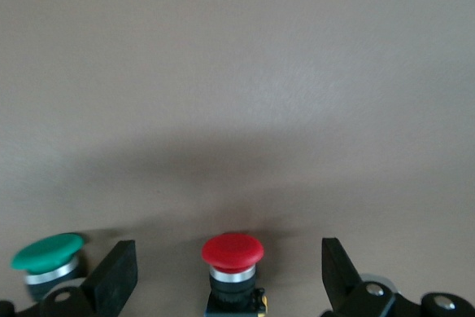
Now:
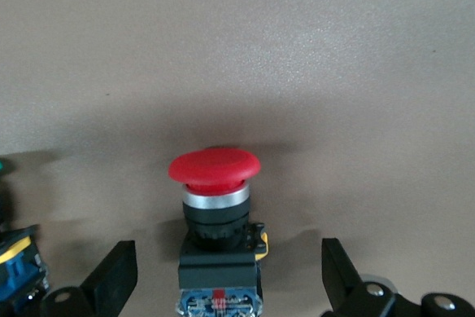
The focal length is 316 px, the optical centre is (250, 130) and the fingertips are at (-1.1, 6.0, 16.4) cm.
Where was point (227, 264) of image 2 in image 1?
out of view
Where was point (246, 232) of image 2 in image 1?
[252, 296]
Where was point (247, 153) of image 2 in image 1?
[255, 240]
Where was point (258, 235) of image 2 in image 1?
[260, 298]
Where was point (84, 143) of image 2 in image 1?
[139, 225]
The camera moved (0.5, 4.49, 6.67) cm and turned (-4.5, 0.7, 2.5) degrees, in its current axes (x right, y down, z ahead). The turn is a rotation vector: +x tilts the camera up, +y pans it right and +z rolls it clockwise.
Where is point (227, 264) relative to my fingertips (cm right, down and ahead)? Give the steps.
In image 1: out of view, so can't triangulate
Depth by eye ≈ 13.3 cm
Right of the camera = (x − centre x) × depth ÷ focal length = (227 − 250) × 13.3 ÷ 316 = -1.0 cm
Down from the camera = (y − centre y) × depth ÷ focal length = (264 − 130) × 13.3 ÷ 316 = 5.6 cm
Offset = (right, down, depth) − fingertips = (-1.0, 5.6, 13.3) − (-1.1, 6.0, 16.4) = (0.1, -0.4, -3.1) cm
Would closing now pinch that exact spot? maybe
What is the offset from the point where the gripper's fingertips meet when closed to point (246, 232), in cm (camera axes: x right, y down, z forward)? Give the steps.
In image 1: (252, 296)
Lens distortion: small, but the point shifts too little to triangulate reliably
Depth by eye ≈ 14.6 cm
Right of the camera = (x − centre x) × depth ÷ focal length = (246 − 250) × 14.6 ÷ 316 = -0.2 cm
Down from the camera = (y − centre y) × depth ÷ focal length = (232 − 130) × 14.6 ÷ 316 = 4.7 cm
Offset = (right, down, depth) − fingertips = (-0.2, 4.7, 14.6) − (-1.1, 6.0, 16.4) = (0.9, -1.3, -1.8) cm
Would closing now pinch that exact spot? maybe
